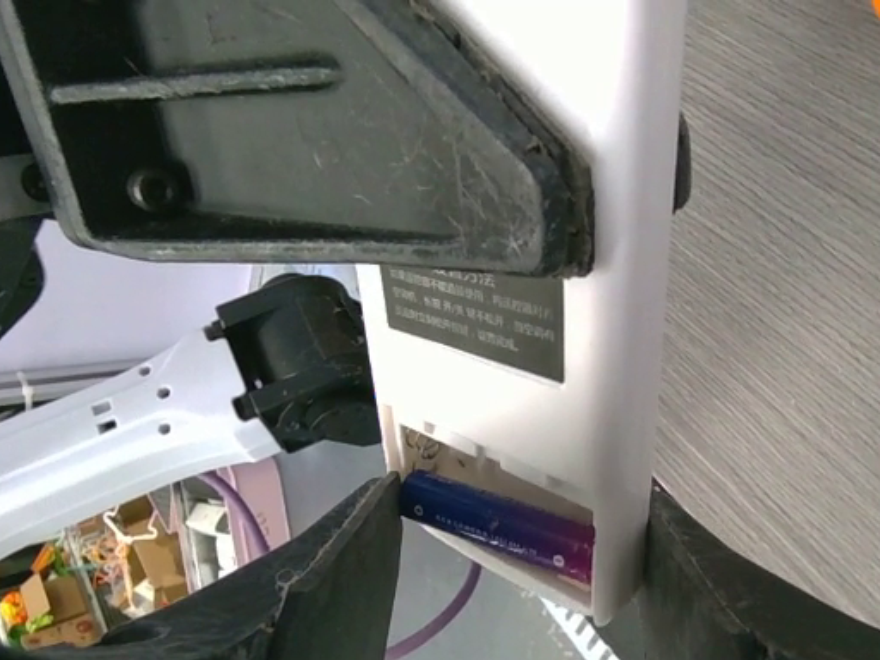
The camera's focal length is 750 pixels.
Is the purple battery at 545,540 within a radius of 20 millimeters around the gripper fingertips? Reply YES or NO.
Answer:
NO
